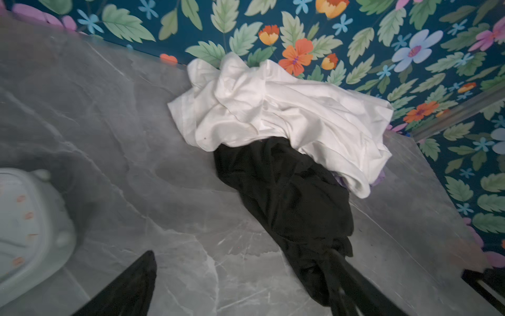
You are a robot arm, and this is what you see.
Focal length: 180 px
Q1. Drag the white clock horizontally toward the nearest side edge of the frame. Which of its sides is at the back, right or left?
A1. Right

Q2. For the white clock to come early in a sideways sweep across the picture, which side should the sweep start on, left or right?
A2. Left

